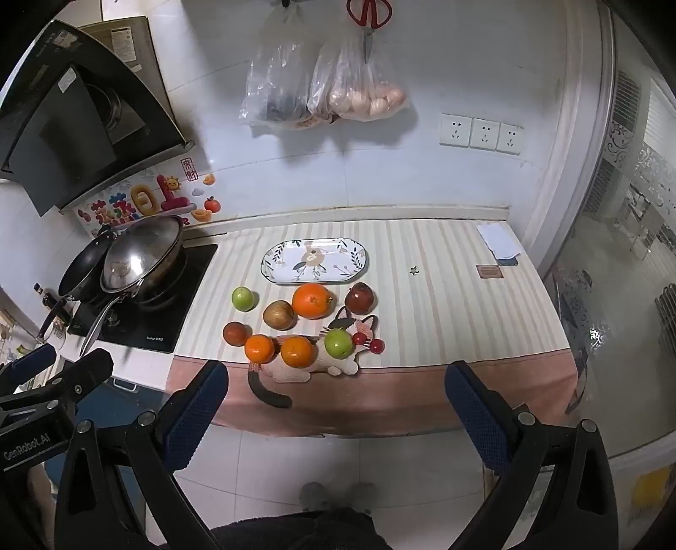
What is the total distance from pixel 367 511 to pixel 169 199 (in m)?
1.491

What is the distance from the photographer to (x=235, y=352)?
0.553m

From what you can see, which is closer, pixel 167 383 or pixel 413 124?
pixel 167 383

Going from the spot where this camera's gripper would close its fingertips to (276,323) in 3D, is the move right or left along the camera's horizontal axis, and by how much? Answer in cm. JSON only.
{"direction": "left", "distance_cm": 13.0}

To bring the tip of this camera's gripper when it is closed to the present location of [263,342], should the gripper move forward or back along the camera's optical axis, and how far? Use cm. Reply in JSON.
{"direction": "forward", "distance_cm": 38.7}

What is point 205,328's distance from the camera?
1.978 ft

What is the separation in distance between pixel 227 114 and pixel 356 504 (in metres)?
1.493

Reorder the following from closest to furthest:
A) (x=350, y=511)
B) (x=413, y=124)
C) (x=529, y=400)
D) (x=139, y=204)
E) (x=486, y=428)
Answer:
(x=486, y=428) < (x=529, y=400) < (x=413, y=124) < (x=139, y=204) < (x=350, y=511)

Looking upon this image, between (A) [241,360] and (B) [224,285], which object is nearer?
(A) [241,360]

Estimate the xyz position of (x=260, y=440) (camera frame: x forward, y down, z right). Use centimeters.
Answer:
(109.9, 76.1, -37.4)

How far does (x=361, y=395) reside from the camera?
46.8cm

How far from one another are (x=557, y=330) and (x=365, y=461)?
96.9 cm

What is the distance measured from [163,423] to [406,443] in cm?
125.4

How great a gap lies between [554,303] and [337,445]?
109.7cm

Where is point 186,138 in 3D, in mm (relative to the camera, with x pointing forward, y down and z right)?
(582, -434, -438)

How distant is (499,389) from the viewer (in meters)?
0.428

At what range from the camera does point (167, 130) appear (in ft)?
1.543

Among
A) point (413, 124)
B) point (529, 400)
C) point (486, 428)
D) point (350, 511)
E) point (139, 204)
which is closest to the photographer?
point (486, 428)

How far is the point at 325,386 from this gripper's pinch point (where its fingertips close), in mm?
392

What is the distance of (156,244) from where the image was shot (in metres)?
0.601

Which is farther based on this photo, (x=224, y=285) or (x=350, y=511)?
(x=350, y=511)

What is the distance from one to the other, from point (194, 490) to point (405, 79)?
1.857m

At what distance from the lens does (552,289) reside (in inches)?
27.18

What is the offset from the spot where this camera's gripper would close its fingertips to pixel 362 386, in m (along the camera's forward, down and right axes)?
(0.350, 0.156, 0.049)

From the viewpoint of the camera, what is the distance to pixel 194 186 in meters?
0.719

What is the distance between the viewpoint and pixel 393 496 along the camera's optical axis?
87.4 cm

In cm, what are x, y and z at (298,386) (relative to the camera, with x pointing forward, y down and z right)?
(49.3, 19.7, -7.5)
